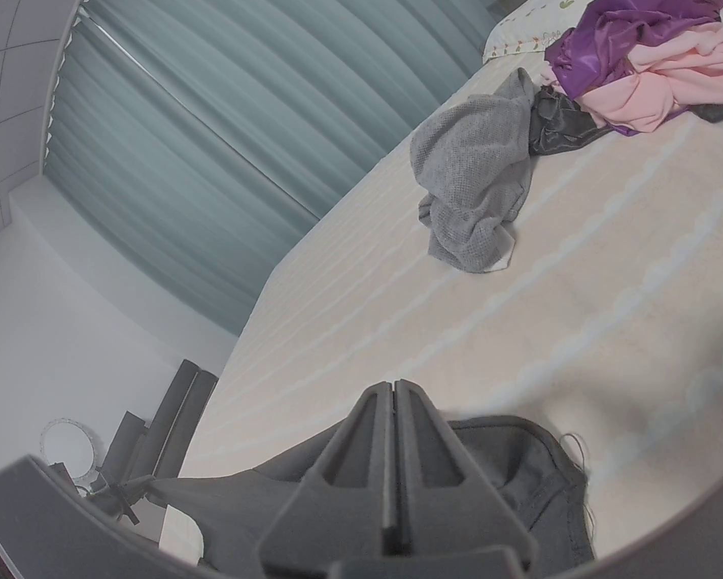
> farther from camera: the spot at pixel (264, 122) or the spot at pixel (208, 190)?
The spot at pixel (208, 190).
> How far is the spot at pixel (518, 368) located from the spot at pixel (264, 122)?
1635 millimeters.
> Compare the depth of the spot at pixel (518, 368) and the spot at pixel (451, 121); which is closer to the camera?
The spot at pixel (518, 368).
